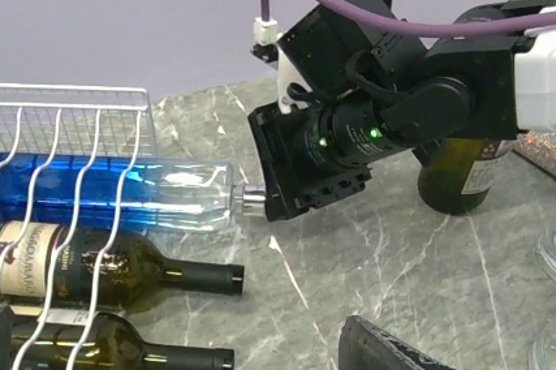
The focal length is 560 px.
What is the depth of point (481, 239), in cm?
58.9
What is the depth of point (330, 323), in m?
0.537
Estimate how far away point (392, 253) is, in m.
0.584
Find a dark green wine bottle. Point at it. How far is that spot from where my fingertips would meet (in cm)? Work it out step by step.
Where the fingertips would meet: at (174, 322), depth: about 14.9 cm
Dark green wine bottle: at (457, 175), depth: about 57.0 cm
Ahead = object depth - fingertip depth = 57.0 - 14.9 = 42.1 cm
Right of the fingertips: about 27.1 cm
Down from the fingertips: about -10.0 cm
Straight-line distance = sqrt(ahead^2 + right^2 + down^2) = sqrt(42.1^2 + 27.1^2 + (-10.0)^2) = 51.1 cm
